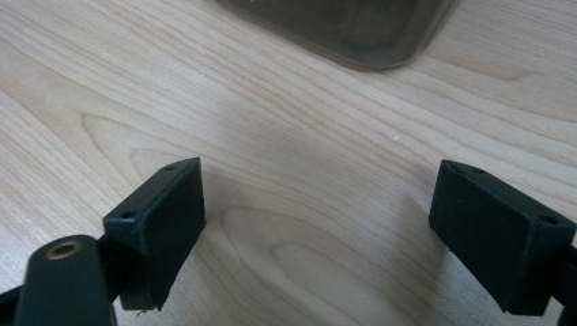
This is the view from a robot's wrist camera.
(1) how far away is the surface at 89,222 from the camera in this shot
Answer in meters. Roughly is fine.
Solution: I'd estimate 0.10m.
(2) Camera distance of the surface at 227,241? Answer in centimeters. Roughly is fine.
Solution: 10cm, roughly.
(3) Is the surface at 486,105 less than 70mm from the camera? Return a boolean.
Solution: false
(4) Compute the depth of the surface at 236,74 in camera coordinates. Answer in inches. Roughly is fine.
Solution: Depth: 5in.
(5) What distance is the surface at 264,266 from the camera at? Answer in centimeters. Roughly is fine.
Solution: Roughly 9cm from the viewpoint.
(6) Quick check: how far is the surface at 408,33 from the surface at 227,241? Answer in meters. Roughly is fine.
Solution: My estimate is 0.11m.
